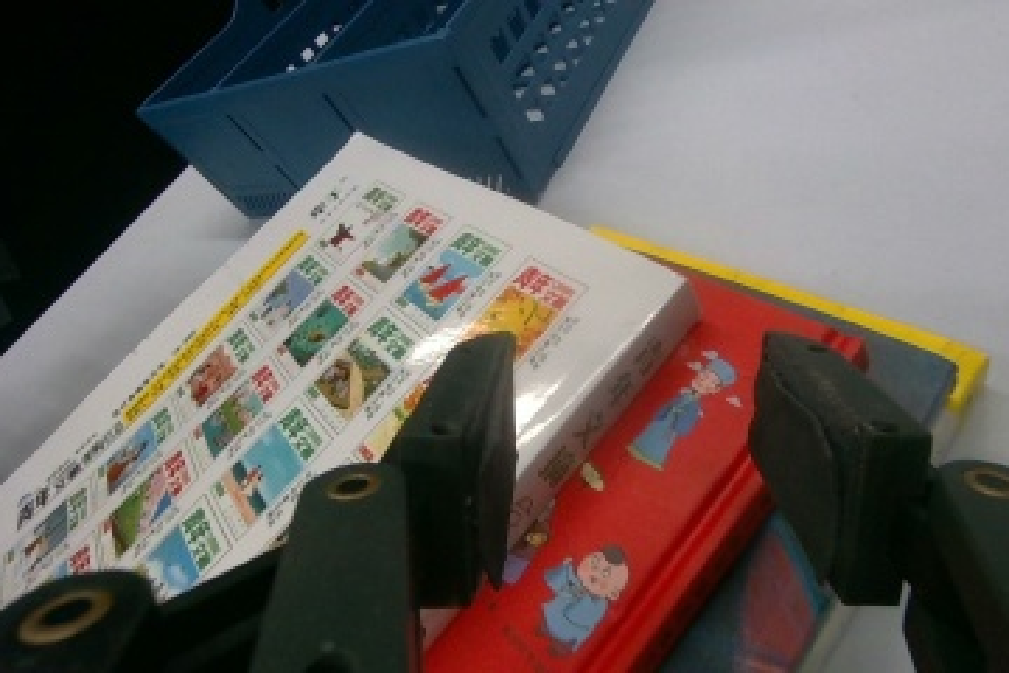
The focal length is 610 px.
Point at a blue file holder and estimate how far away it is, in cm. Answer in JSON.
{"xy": [466, 77], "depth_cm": 25.1}
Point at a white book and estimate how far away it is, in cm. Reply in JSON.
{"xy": [402, 259], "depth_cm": 20.7}
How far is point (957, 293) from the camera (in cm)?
19.0
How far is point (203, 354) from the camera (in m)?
0.225
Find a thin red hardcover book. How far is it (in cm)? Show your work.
Pixel: (646, 525)
Opposite edges: (583, 463), (732, 563)
Apparent size = sqrt((732 - 583)^2 + (563 - 463)^2) = 179 px
True size ≈ 4.1 cm
Depth = focal length * true size / apparent size = 610 * 4.1 / 179 = 14.0 cm
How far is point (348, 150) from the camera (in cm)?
26.1
